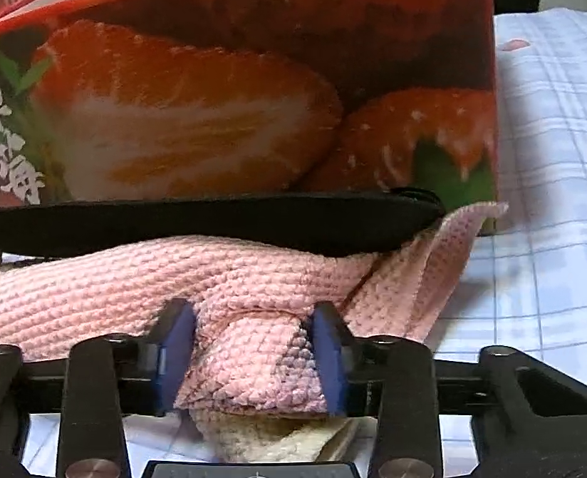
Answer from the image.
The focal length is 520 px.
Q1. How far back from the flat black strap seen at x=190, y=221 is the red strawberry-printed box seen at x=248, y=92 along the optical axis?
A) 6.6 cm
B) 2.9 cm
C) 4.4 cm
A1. C

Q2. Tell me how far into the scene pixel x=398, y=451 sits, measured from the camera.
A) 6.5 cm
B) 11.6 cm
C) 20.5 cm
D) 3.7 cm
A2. A

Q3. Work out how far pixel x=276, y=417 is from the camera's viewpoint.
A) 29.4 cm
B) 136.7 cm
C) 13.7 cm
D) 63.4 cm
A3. C

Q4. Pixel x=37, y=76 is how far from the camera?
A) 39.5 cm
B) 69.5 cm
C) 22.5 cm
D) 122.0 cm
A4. C

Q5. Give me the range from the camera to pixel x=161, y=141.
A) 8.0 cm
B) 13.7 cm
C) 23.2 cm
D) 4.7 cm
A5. C

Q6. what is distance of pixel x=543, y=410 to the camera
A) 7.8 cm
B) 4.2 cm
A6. A

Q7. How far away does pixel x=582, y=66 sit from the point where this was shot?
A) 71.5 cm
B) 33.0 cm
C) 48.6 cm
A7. B

